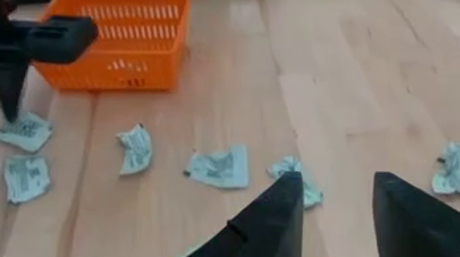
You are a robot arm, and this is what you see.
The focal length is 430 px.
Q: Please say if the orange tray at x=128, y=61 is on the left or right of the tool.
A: Left, that's it.
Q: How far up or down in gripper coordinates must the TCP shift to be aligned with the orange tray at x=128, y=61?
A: Shift 3.7 cm down.
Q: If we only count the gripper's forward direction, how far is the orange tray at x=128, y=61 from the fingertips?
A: Looks like 30.9 cm.
